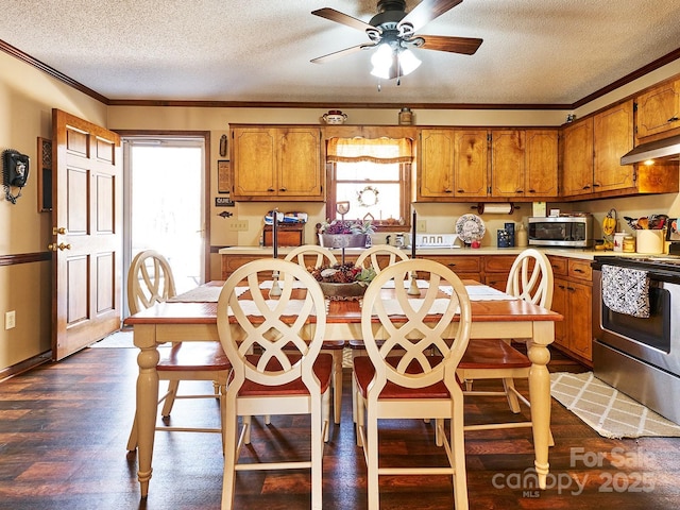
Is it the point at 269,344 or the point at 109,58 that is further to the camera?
the point at 109,58

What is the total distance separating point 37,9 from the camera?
2.67m

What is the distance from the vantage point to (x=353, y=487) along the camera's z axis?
5.96 feet

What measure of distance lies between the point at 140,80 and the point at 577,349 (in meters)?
4.51

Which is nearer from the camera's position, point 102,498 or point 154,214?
point 102,498

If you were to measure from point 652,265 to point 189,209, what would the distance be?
4407mm

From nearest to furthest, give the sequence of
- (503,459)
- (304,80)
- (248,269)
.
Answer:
(248,269) < (503,459) < (304,80)

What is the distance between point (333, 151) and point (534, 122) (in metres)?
2.25

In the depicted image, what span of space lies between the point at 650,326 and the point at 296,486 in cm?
230

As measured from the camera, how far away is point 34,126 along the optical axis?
139 inches

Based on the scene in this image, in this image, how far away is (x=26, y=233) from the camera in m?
3.42

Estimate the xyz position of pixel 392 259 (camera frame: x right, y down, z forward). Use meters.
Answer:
(0.35, 0.03, 2.82)

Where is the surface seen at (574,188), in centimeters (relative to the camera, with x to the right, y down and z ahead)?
(231, -65, 418)

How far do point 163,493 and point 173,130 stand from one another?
12.6ft

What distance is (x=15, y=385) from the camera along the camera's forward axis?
3025 mm

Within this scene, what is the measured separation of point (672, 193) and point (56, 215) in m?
4.93

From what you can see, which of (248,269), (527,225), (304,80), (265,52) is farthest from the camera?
(527,225)

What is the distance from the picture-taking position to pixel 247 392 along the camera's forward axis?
64.0 inches

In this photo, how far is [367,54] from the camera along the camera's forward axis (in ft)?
10.9

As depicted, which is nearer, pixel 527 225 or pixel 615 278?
pixel 615 278

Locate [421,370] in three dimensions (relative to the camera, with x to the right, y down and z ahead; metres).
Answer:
(0.35, 0.49, 1.82)

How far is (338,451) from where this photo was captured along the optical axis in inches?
83.0

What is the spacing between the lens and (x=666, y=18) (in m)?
2.74
